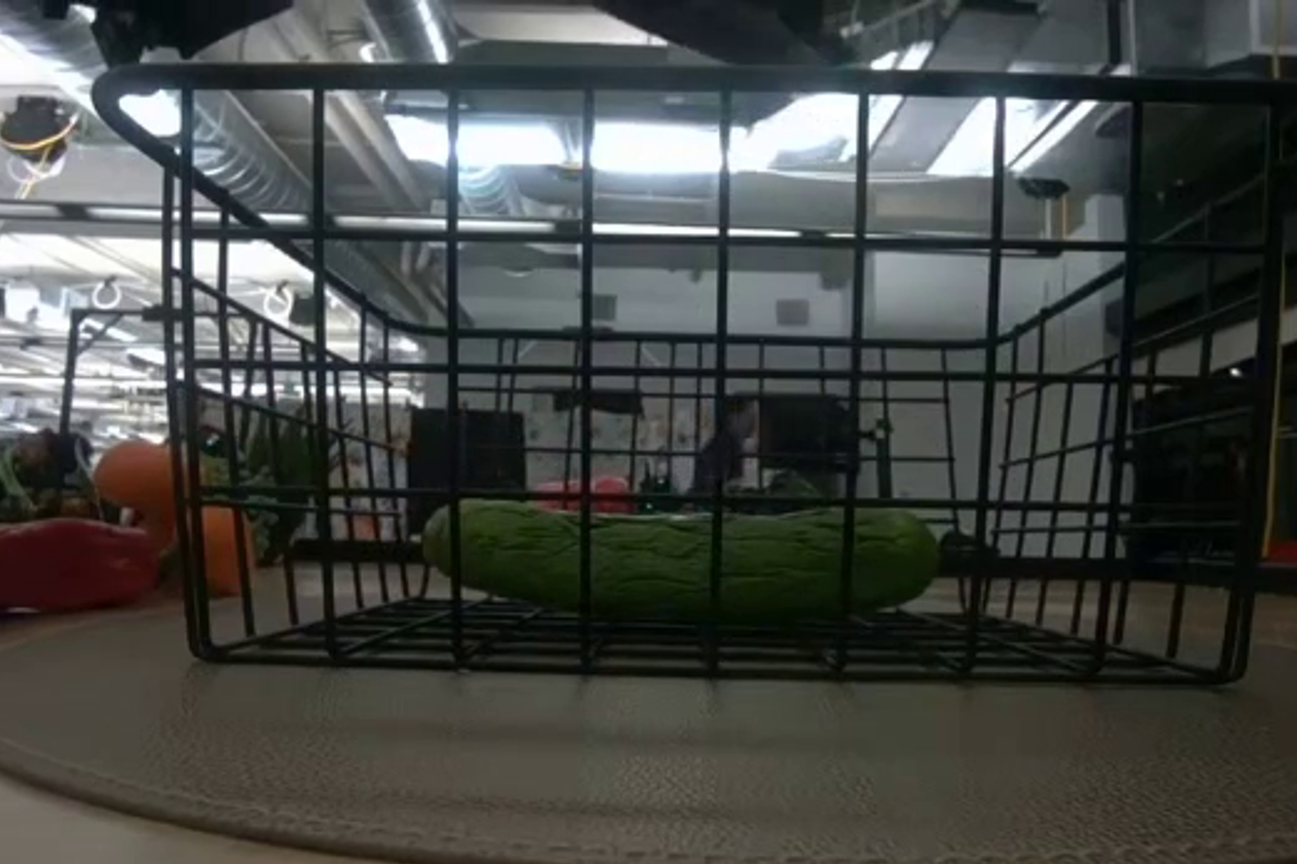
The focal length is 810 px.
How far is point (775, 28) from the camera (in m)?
0.446
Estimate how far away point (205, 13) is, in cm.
49.7
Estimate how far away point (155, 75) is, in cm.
51.2
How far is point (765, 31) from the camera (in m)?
0.445
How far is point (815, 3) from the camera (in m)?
0.411
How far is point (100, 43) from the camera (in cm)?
49.8
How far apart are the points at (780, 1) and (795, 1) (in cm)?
1.1
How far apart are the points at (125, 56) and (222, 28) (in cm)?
5.8
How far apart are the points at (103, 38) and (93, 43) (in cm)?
1.6
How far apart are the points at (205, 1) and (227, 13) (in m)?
0.013
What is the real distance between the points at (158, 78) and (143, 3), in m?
0.071
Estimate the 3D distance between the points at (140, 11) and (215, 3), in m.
0.058
